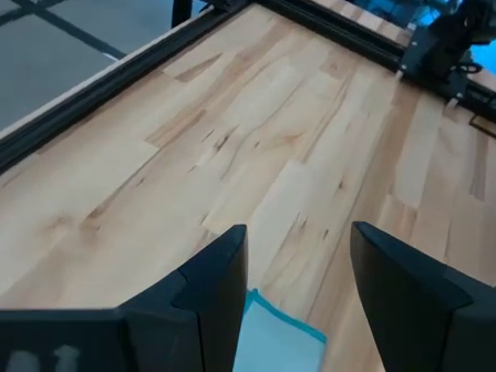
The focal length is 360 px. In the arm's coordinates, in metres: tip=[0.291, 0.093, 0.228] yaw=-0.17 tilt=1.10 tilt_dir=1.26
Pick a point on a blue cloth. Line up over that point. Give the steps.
Blue cloth: pixel (281, 344)
Where the gripper would land: below the picture
Offset right in the picture ≈ 0.059 m
Offset up in the picture ≈ 0.036 m
Picture right, in the arm's axes = (cos(yaw), sin(yaw)) = (cos(-0.17), sin(-0.17)) = (0.986, -0.169)
Picture up, in the arm's axes = (-sin(yaw), cos(yaw)) = (0.169, 0.986)
Move = offset right × picture right + offset up × picture up = 0.059 × (0.986, -0.169) + 0.036 × (0.169, 0.986) = (0.064, 0.026) m
Goal = tip + move = (0.291, 0.093) + (0.064, 0.026) = (0.355, 0.119) m
Length of the move = √(0.064² + 0.026²) = 0.069 m
Already lined up (within 0.02 m)? 0.069 ≥ 0.02, so no
